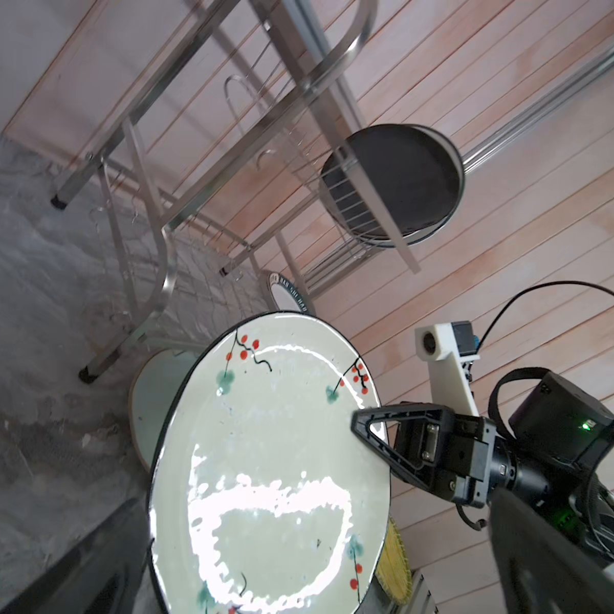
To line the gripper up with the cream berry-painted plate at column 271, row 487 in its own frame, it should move 2.7 cm to the left and 8.2 cm down.
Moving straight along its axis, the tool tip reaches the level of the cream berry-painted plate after 7.1 cm.
